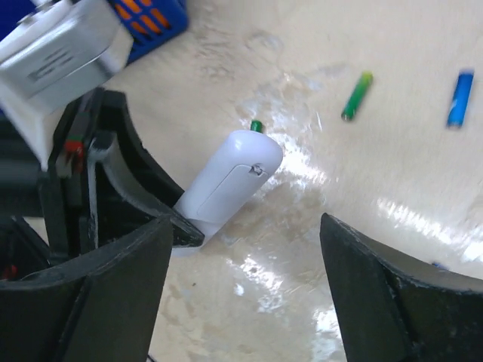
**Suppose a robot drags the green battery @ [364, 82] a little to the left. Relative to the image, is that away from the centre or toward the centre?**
Toward the centre.

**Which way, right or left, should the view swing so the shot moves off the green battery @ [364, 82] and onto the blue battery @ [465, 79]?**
Right.

